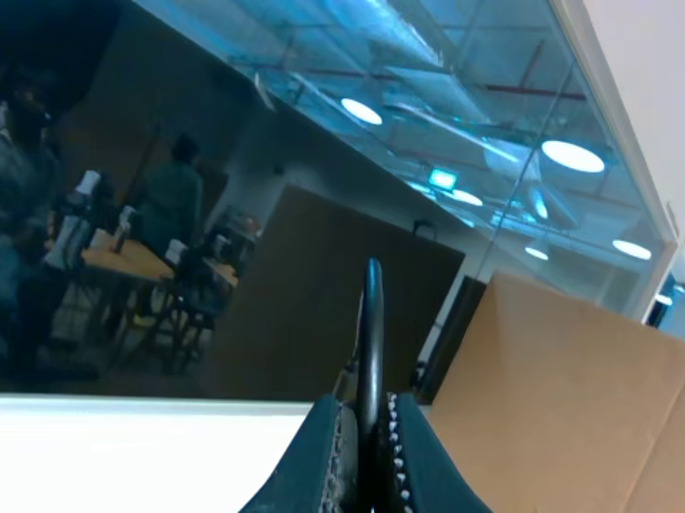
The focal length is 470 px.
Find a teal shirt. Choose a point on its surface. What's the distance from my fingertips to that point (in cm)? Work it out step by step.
Where the fingertips would meet: at (362, 420), depth ≈ 9.5 cm
Teal shirt: at (169, 200), depth ≈ 53.9 cm
Forward = object depth − fingertip depth = 53.9 − 9.5 = 44.4 cm
Right of the fingertips ≈ -23.1 cm
Down from the fingertips ≈ -10.0 cm
Straight-line distance = √(forward² + right² + down²) = √(44.4² + (-23.1)² + (-10.0)²) = 51.0 cm
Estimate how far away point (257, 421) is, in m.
0.720
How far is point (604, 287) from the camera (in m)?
2.151
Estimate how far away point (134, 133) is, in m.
0.488
